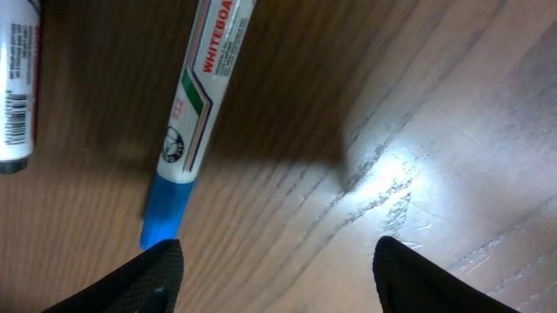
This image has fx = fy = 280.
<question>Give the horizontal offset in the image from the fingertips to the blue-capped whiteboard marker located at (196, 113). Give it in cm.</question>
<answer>Left: 2.7 cm</answer>
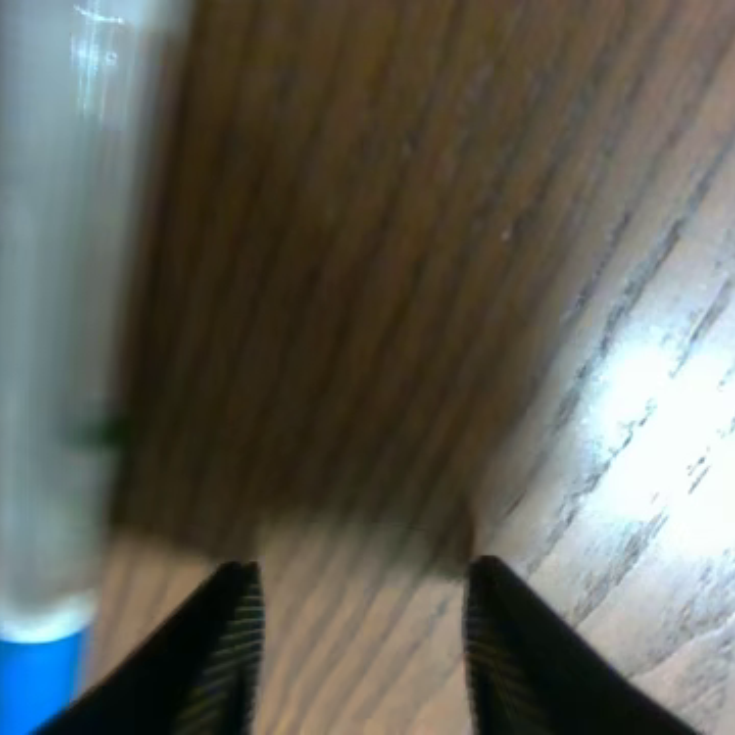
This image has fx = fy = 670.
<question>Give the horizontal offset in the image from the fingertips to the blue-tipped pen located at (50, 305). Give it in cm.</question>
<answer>Left: 4.3 cm</answer>
